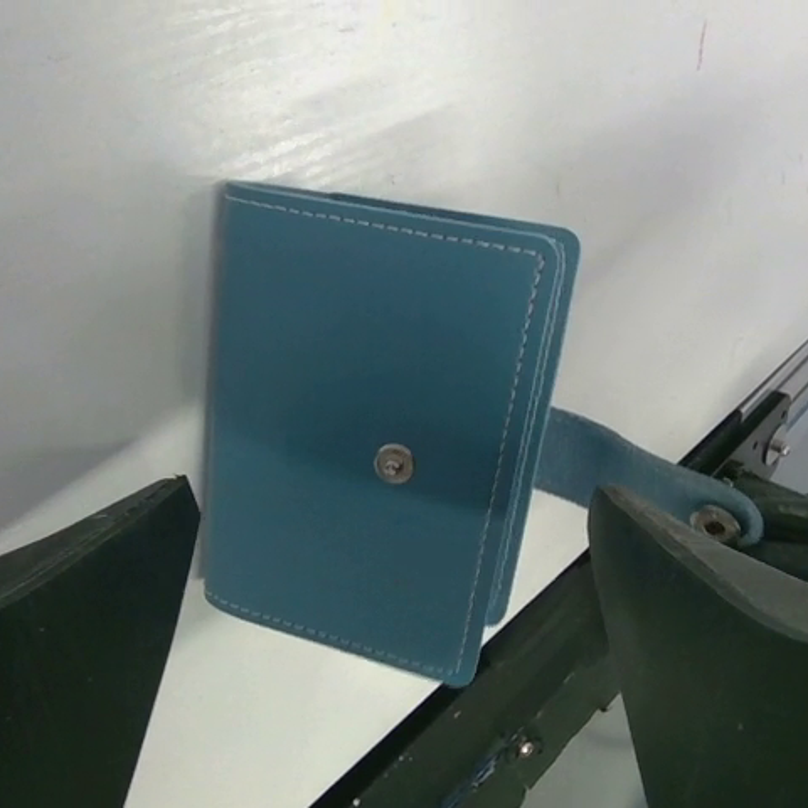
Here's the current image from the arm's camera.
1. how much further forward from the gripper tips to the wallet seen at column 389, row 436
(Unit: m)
around 0.016 meters
